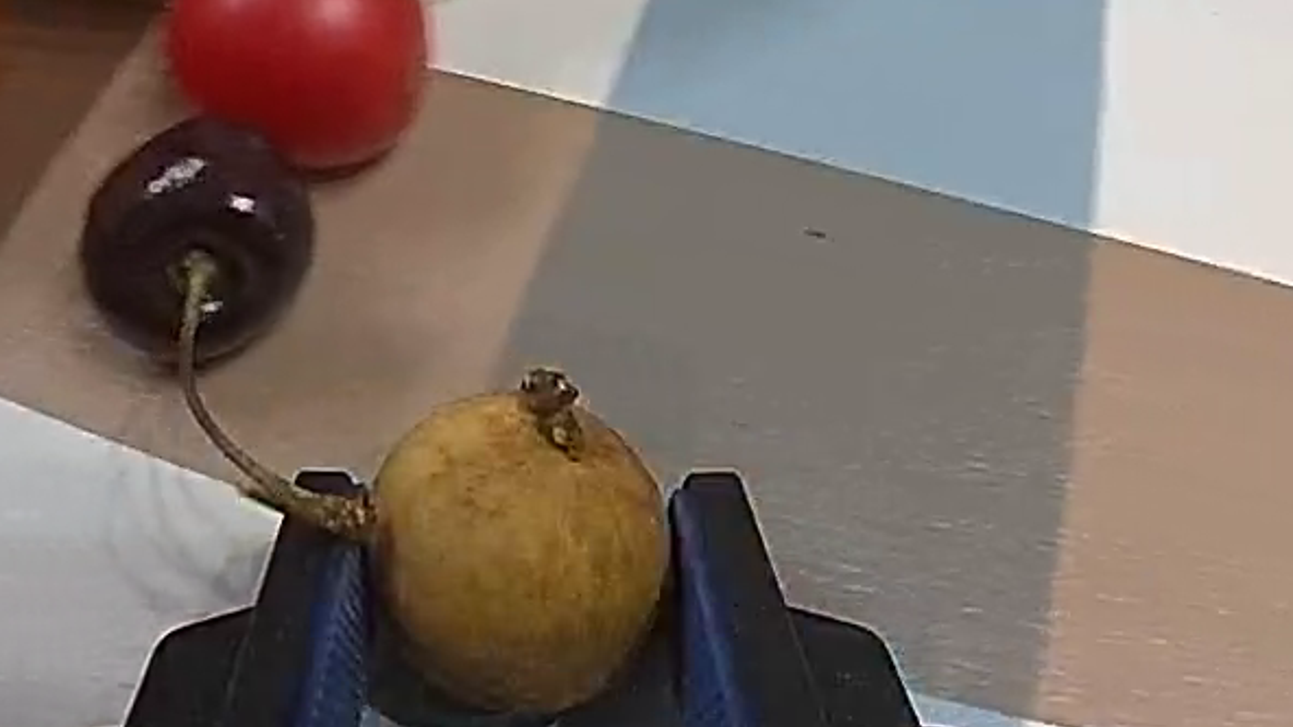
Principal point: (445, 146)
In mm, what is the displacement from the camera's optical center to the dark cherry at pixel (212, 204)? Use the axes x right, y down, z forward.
(-32, 1, 139)
